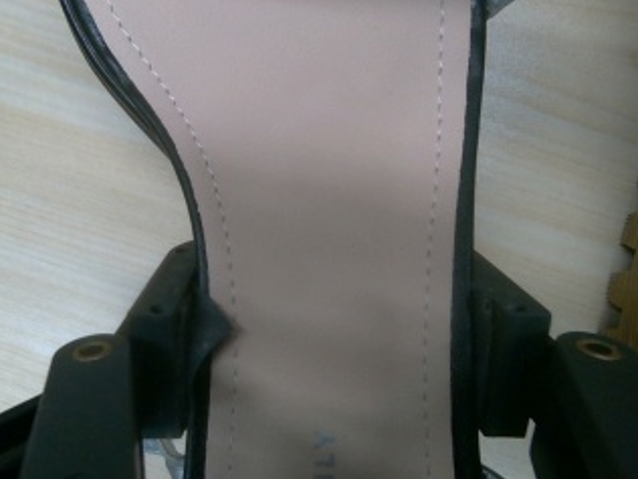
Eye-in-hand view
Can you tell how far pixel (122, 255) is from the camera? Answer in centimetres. Around 14.1 centimetres.
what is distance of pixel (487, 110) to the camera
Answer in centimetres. It's 13.3 centimetres away.
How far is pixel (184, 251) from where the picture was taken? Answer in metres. I'd say 0.090 metres.
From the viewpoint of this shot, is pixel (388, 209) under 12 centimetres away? Yep
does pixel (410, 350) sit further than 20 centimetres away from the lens Nope
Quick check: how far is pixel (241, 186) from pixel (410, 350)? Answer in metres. Close to 0.040 metres.
